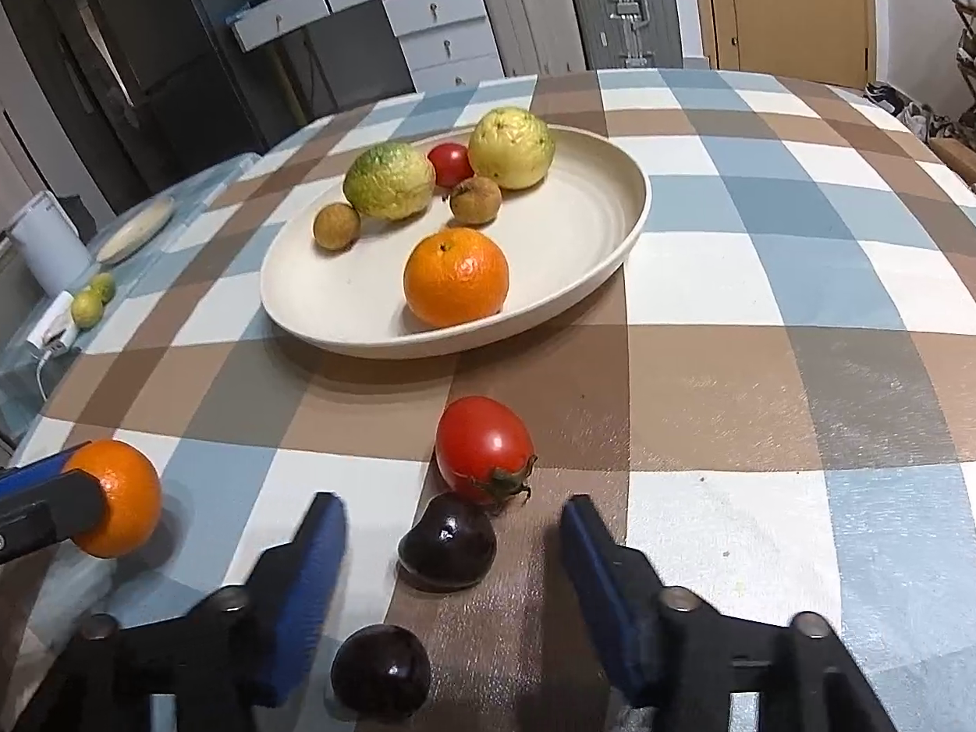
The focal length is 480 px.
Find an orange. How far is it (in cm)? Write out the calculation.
Location: (456, 277)
Edges: (404, 289), (506, 262)
Apparent size = sqrt((506 - 404)^2 + (289 - 262)^2) = 106 px
Real size: about 4.0 cm
Depth = focal length * real size / apparent size = 480 * 4.0 / 106 = 18.1 cm
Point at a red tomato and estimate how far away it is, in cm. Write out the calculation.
Location: (487, 456)
Edges: (485, 396), (485, 503)
Apparent size = 503 - 396 = 107 px
Real size: about 3.1 cm
Depth = focal length * real size / apparent size = 480 * 3.1 / 107 = 13.9 cm
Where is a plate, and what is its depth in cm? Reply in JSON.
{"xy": [148, 221], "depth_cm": 76.0}
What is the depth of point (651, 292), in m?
0.183
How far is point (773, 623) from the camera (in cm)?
9.4
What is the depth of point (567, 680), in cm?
10.4
